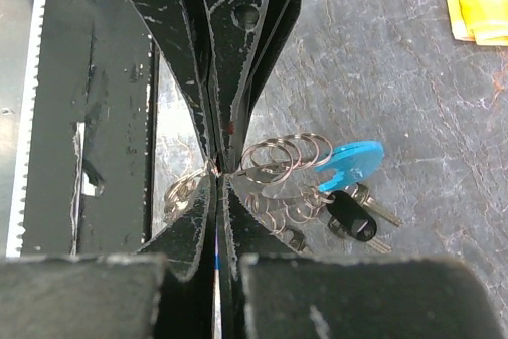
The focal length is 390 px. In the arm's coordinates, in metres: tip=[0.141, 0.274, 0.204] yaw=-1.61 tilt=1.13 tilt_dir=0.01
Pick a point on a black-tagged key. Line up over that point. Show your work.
Black-tagged key: at (358, 223)
Going straight down, the gripper lands at: (245, 216)
Error right in the image ~ 0.088 m
Error up in the image ~ -0.009 m
Image right, in the arm's axes = (cos(yaw), sin(yaw)) = (cos(-1.61), sin(-1.61)) = (-0.039, -0.999)
Image up, in the arm's axes = (-sin(yaw), cos(yaw)) = (0.999, -0.039)
Move = error right * image right + error up * image up = 0.088 * (-0.039, -0.999) + (-0.009) * (0.999, -0.039) = (-0.012, -0.088) m
New position = tip + move = (0.141, 0.274) + (-0.012, -0.088) = (0.129, 0.186) m
Length of the move = sqrt((-0.012)**2 + (-0.088)**2) = 0.089 m
Lined up before the move (within 0.02 m)? 0.089 >= 0.02, so no
